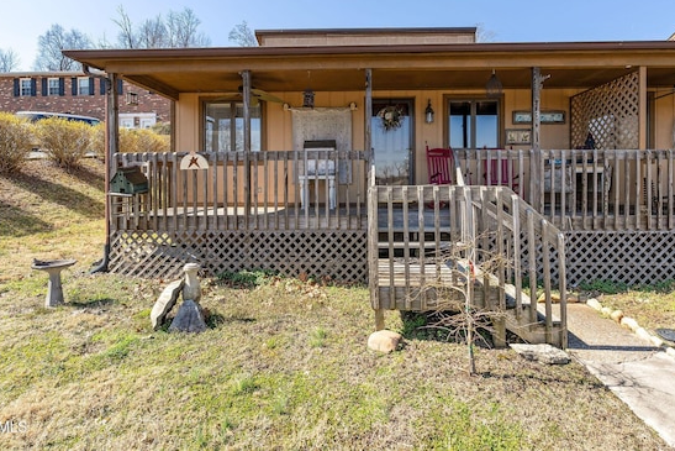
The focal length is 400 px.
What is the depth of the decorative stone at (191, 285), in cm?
390.4
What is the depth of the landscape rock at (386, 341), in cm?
325.2
